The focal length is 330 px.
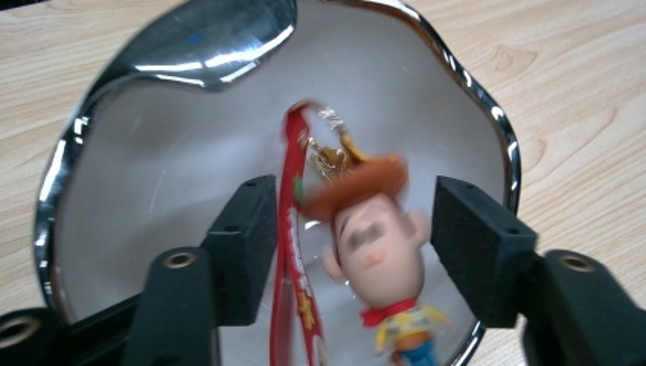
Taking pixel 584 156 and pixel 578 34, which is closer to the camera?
pixel 584 156

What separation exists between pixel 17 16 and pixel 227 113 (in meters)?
0.215

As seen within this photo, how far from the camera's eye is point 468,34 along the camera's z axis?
245mm

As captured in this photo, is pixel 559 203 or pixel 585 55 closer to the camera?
pixel 559 203

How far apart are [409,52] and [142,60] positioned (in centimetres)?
8.2

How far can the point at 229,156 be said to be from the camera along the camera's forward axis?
5.70 inches

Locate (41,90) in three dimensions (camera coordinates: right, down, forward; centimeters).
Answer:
(-17.5, -5.8, 20.4)

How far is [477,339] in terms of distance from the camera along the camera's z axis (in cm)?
8.0

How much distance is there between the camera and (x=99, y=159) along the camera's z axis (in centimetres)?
7.8

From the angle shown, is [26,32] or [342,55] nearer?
[342,55]

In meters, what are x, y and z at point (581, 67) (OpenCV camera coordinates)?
(0.186, -0.084, 0.237)

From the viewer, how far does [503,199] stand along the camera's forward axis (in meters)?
0.094

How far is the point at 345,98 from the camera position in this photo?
13.0 centimetres

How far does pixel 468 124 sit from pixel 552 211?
120 mm

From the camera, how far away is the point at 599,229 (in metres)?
0.186

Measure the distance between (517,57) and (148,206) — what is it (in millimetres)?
256

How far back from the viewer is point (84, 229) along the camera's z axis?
76 millimetres
